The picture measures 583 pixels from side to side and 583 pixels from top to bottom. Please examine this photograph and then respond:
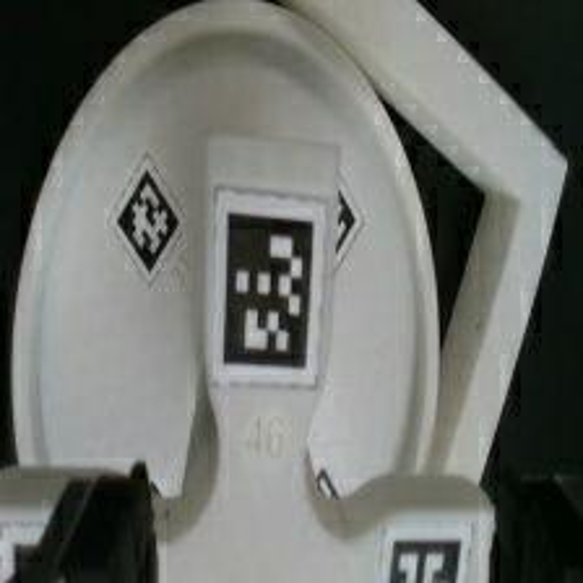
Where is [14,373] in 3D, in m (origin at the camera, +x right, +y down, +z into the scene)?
(-0.127, 0.022, 0.186)

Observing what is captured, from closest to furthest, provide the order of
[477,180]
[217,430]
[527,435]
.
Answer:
[217,430] → [477,180] → [527,435]

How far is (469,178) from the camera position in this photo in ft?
0.720

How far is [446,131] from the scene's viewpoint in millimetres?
195

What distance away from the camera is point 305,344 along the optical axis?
9.7 centimetres

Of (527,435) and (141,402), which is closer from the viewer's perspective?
(141,402)

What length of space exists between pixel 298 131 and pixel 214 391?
0.411 ft

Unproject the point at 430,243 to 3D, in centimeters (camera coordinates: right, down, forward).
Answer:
(7.4, -1.3, 22.4)

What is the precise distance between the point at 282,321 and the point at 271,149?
22 millimetres

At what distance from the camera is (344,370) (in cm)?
22.1

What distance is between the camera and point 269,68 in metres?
0.198

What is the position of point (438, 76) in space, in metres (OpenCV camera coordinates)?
(0.064, -0.053, 0.186)

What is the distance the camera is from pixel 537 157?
0.199 meters

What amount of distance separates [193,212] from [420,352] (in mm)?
126

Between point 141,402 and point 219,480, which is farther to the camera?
point 141,402

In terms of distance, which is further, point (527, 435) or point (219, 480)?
point (527, 435)

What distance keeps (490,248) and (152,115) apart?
0.173m

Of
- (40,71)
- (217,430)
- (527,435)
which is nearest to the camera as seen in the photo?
(217,430)

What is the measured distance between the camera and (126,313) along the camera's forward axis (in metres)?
0.199

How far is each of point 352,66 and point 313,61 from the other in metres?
0.018

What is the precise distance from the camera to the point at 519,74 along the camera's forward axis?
0.733ft

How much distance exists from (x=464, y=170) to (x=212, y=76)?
0.427 feet

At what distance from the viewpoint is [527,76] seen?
0.735 feet
